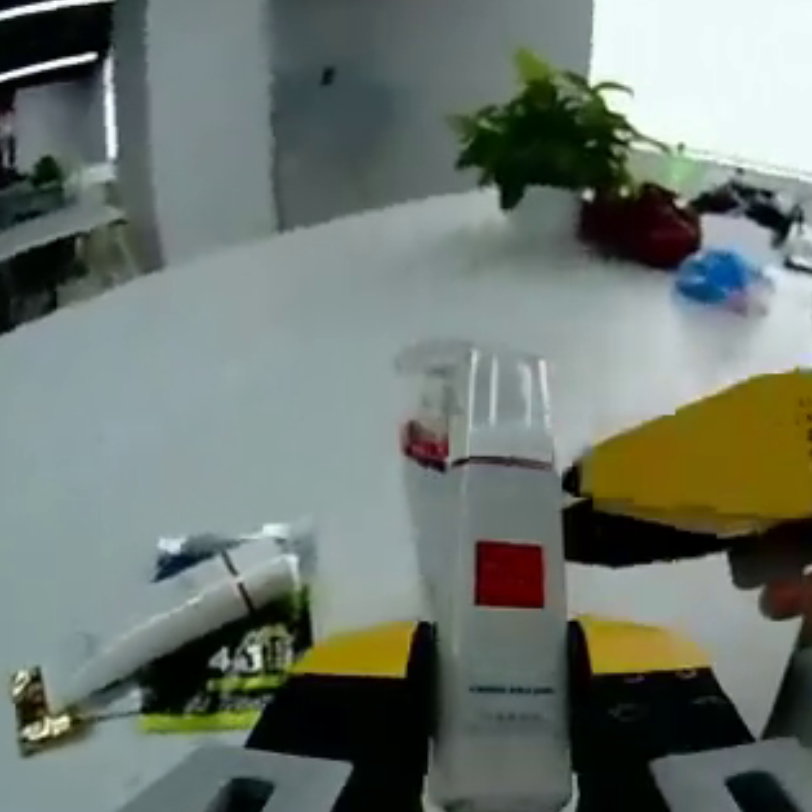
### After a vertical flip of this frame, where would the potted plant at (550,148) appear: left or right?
Right

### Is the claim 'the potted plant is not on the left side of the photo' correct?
Yes

